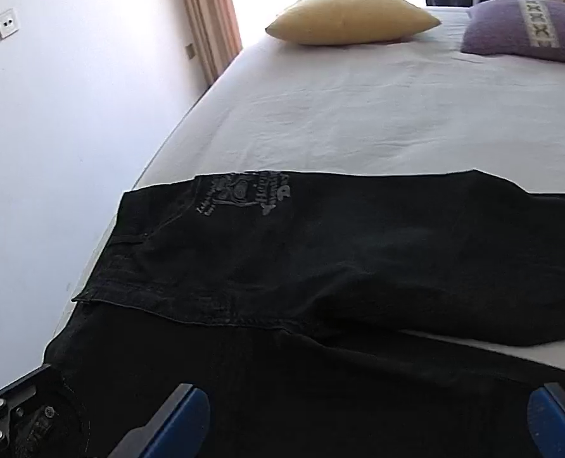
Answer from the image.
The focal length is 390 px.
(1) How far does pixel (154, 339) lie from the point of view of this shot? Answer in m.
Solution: 0.321 m
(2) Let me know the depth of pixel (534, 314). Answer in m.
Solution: 0.266 m
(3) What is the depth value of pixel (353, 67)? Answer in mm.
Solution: 742 mm
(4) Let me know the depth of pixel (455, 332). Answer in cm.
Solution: 27.3 cm
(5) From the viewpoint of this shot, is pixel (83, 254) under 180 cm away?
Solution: yep
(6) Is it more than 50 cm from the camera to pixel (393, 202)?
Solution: nope
